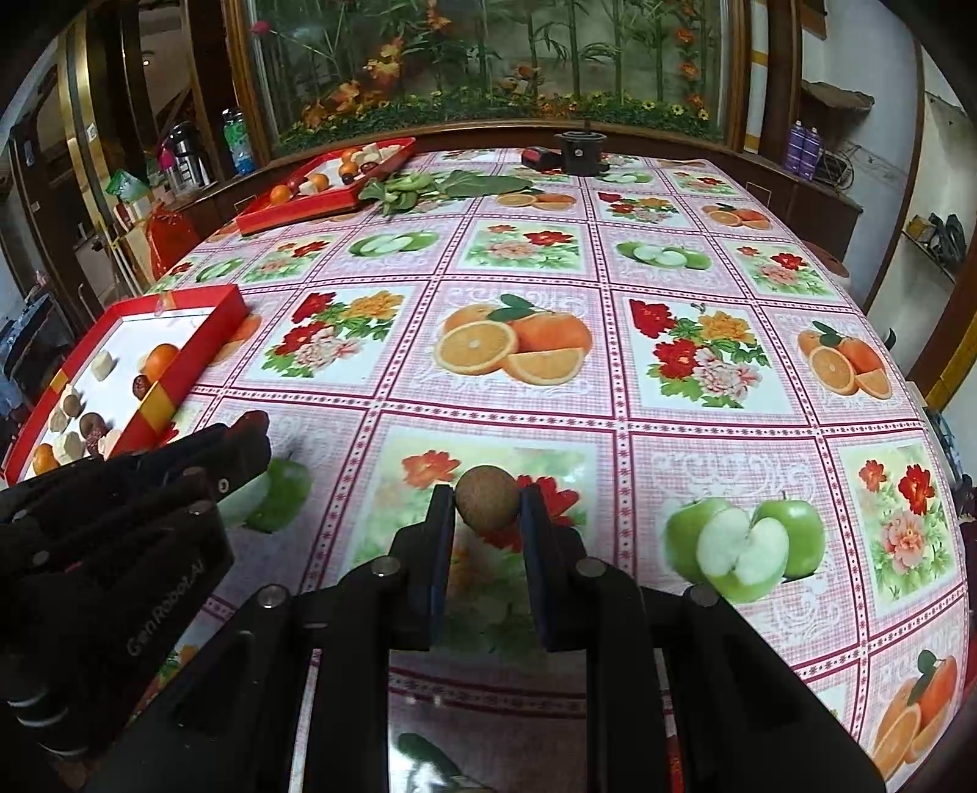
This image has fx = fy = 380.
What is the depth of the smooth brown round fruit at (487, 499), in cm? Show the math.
Physical size ≈ 2.0 cm
Edge pixels: (481, 465), (493, 530)
Size in the image = sqrt((493 - 481)^2 + (530 - 465)^2) = 66 px
Distance from the camera = focal length * physical size / size in the image = 380 * 2.0 / 66 = 11.5 cm
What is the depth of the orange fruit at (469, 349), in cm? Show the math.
Physical size ≈ 4.8 cm
Edge pixels: (433, 355), (516, 342)
Size in the image = sqrt((516 - 433)^2 + (355 - 342)^2) = 84 px
Distance from the camera = focal length * physical size / size in the image = 380 * 4.8 / 84 = 21.7 cm
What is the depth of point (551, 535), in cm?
8.7
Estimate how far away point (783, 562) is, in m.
0.11
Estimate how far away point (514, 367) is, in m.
0.20
